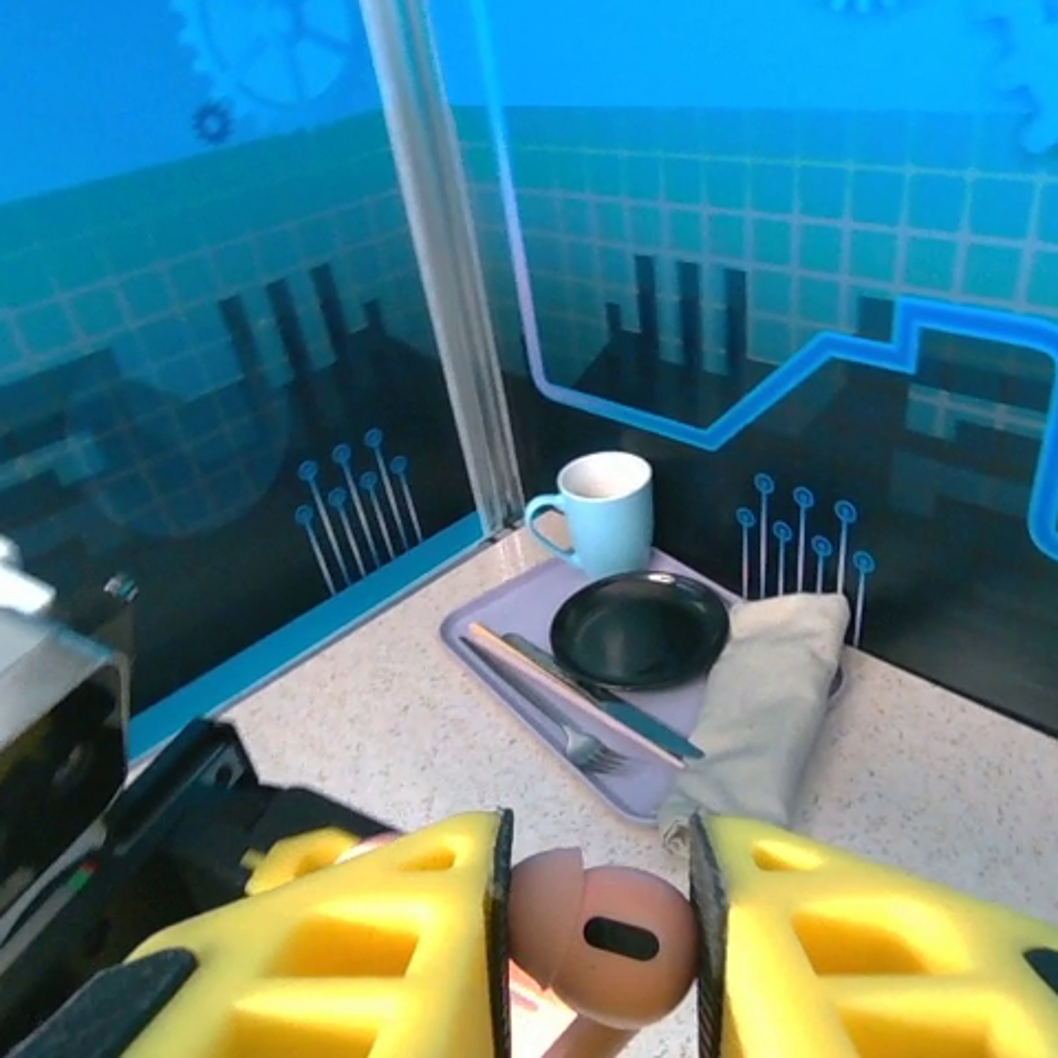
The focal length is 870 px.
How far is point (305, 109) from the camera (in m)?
0.695
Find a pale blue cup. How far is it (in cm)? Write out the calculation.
Position in the image: (605, 486)
Endpoints: (587, 457), (591, 578)
Size in pixels = sqrt((591 - 587)**2 + (578 - 457)**2) = 121 px
True size ~ 11.2 cm
Depth = focal length * true size / size in pixels = 870 * 11.2 / 121 = 80.5 cm
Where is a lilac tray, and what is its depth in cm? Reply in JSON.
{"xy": [523, 607], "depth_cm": 78.9}
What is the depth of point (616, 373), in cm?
76.3
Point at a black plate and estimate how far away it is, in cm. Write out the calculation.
Position in the image: (640, 629)
Endpoints: (552, 630), (728, 630)
Size in pixels = 728 - 552 = 176 px
True size ~ 14.7 cm
Depth = focal length * true size / size in pixels = 870 * 14.7 / 176 = 72.7 cm
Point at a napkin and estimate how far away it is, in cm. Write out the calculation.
Position in the image: (768, 684)
Endpoints: (703, 704), (812, 744)
Size in pixels = sqrt((812 - 703)**2 + (744 - 704)**2) = 116 px
True size ~ 8.7 cm
Depth = focal length * true size / size in pixels = 870 * 8.7 / 116 = 65.2 cm
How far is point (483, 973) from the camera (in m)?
0.066
